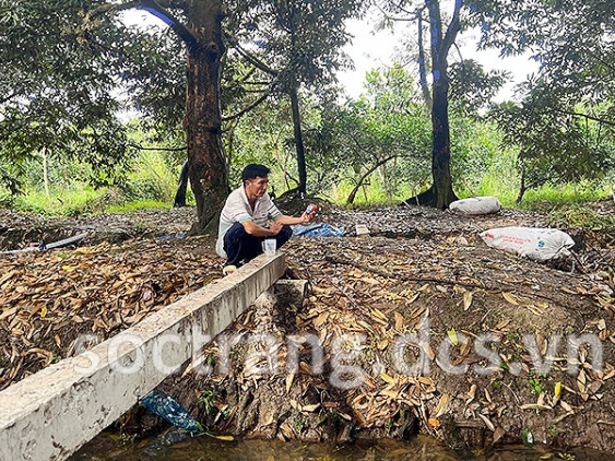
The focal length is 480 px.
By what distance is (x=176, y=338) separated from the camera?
5.92ft

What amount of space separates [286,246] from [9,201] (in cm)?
938

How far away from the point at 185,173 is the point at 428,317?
394 inches

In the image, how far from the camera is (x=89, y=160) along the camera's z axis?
8.72 meters

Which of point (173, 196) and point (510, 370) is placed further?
point (173, 196)

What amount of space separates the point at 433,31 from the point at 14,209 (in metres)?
10.3

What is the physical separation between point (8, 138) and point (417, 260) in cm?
752

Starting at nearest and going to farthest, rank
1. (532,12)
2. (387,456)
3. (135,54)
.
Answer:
1. (387,456)
2. (135,54)
3. (532,12)

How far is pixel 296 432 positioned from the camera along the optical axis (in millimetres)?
2738

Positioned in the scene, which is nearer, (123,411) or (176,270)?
(123,411)

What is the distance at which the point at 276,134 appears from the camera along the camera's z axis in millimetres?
15659

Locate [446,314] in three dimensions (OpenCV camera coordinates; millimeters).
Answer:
(915, 551, 3165)

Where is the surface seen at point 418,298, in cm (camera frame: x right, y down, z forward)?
(77, 47, 332)

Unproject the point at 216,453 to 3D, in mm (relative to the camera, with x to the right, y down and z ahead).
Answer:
(-491, 1210, 2591)

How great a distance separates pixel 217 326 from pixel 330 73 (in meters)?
6.96

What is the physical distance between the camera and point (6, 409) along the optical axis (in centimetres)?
111

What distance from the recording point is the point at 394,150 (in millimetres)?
12678

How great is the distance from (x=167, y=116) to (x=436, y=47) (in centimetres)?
576

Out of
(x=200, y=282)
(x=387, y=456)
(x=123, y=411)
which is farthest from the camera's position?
(x=200, y=282)

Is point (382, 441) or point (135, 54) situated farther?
point (135, 54)

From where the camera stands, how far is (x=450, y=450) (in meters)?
2.59

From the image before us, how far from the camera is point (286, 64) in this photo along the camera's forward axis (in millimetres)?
8225

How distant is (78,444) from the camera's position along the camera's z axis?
1.26 m
